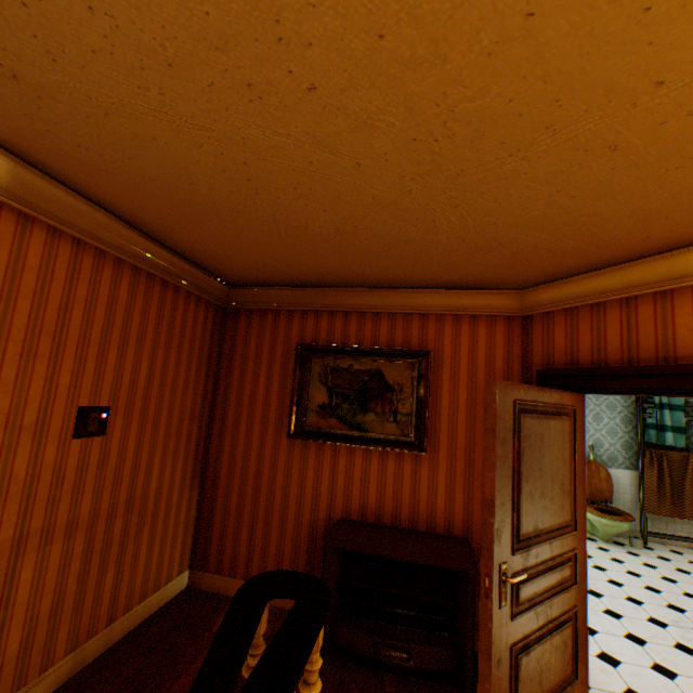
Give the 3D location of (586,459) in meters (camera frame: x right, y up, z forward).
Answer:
(4.45, -2.10, 6.43)

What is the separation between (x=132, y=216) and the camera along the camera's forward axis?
2.44 metres

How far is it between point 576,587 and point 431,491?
121cm

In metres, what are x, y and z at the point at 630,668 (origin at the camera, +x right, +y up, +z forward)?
(2.40, -2.72, 2.93)

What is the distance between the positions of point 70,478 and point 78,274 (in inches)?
54.0

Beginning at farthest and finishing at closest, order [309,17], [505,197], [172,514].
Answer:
[172,514] > [505,197] > [309,17]

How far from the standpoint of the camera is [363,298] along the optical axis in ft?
11.9

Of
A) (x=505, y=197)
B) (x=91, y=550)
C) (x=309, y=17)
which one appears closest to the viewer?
(x=309, y=17)

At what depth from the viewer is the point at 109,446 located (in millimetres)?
2623

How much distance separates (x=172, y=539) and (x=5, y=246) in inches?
111

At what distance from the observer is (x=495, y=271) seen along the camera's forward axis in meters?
2.89

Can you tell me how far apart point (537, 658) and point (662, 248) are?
2740 millimetres

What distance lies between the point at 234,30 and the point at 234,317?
10.1 ft

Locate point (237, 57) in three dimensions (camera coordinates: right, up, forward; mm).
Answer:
(-376, 998, 1198)

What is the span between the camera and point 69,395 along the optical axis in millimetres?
2305

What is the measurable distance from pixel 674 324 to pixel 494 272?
1213mm

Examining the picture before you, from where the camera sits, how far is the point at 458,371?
3.38 m

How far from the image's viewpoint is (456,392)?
132 inches

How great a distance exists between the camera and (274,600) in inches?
134

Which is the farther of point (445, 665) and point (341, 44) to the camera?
point (445, 665)

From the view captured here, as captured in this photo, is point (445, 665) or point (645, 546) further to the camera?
point (645, 546)

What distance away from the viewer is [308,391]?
3.62 m

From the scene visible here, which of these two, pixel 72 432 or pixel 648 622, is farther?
pixel 648 622
